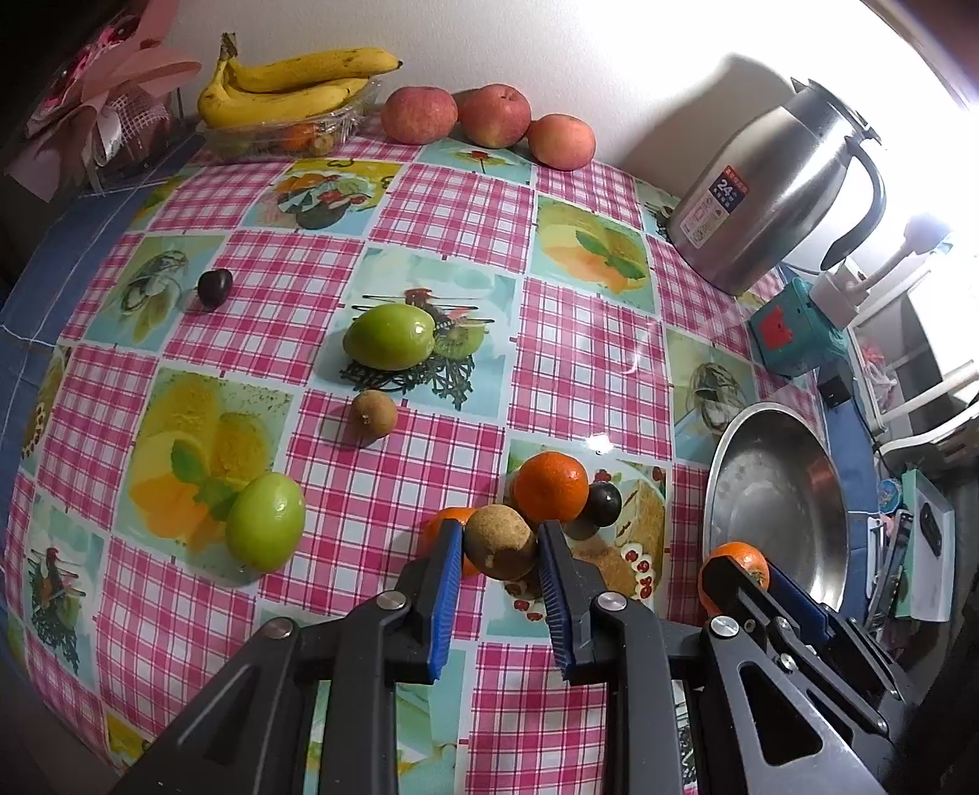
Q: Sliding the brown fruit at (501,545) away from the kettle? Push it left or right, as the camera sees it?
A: left
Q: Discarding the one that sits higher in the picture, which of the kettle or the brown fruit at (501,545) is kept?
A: the brown fruit
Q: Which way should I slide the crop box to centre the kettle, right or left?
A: right
